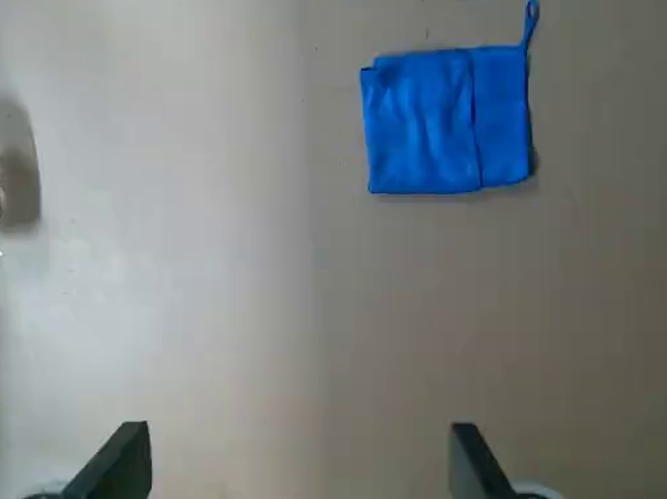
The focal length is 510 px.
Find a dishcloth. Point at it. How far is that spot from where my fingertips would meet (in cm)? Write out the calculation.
Where the fingertips would meet: pixel (303, 427), depth: about 15.6 cm
Dishcloth: pixel (449, 119), depth: about 53.1 cm
Forward = object depth - fingertip depth = 53.1 - 15.6 = 37.5 cm
Right of the fingertips: about 13.2 cm
Down from the fingertips: about -19.2 cm
Straight-line distance = sqrt(forward^2 + right^2 + down^2) = sqrt(37.5^2 + 13.2^2 + (-19.2)^2) = 44.1 cm
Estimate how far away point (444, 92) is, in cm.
52.7
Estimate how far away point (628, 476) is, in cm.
59.1
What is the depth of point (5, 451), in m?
0.676
